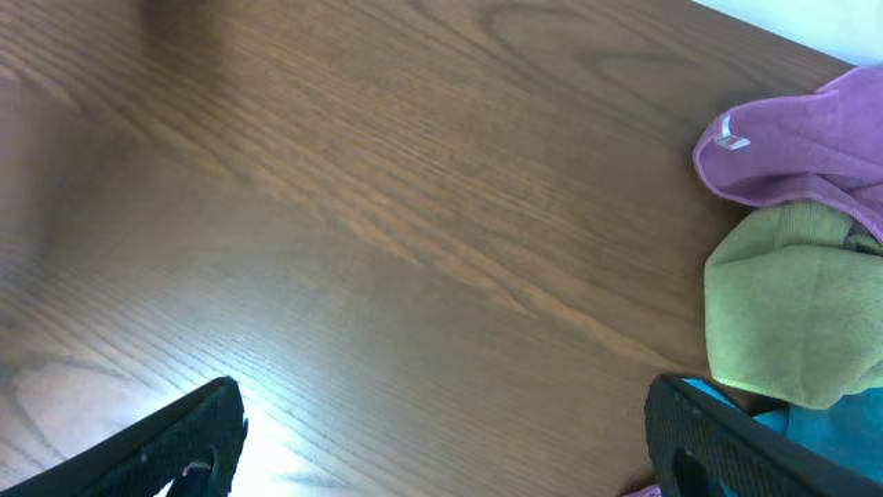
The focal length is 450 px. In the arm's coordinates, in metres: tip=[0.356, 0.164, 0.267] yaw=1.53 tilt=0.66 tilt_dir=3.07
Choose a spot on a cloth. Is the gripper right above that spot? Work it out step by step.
Cloth: pixel (792, 268)
Spot straight below the gripper: (429, 367)
Gap right in the picture ≈ 0.284 m
Gap up in the picture ≈ 0.077 m
Picture right, in the arm's axes = (cos(yaw), sin(yaw)) = (cos(1.53), sin(1.53)) = (0.041, 0.999)
Picture up, in the arm's axes = (-sin(yaw), cos(yaw)) = (-0.999, 0.041)
Move = gap right × picture right + gap up × picture up = 0.284 × (0.041, 0.999) + 0.077 × (-0.999, 0.041) = (-0.065, 0.287) m
Target = tip + move = (0.356, 0.164) + (-0.065, 0.287) = (0.291, 0.451) m
Length of the move = √((-0.065)² + 0.287²) = 0.294 m
Lined up (within 0.02 m)? 0.294 ≥ 0.02, so no
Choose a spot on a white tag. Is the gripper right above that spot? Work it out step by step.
White tag: pixel (727, 140)
Spot straight below the gripper: (429, 367)
Gap right in the picture ≈ 0.258 m
Gap up in the picture ≈ 0.193 m
Picture right, in the arm's axes = (cos(yaw), sin(yaw)) = (cos(1.53), sin(1.53)) = (0.041, 0.999)
Picture up, in the arm's axes = (-sin(yaw), cos(yaw)) = (-0.999, 0.041)
Move = gap right × picture right + gap up × picture up = 0.258 × (0.041, 0.999) + 0.193 × (-0.999, 0.041) = (-0.182, 0.266) m
Target = tip + move = (0.356, 0.164) + (-0.182, 0.266) = (0.174, 0.430) m
Length of the move = √((-0.182)² + 0.266²) = 0.322 m
Lined up (within 0.02 m)? 0.322 ≥ 0.02, so no
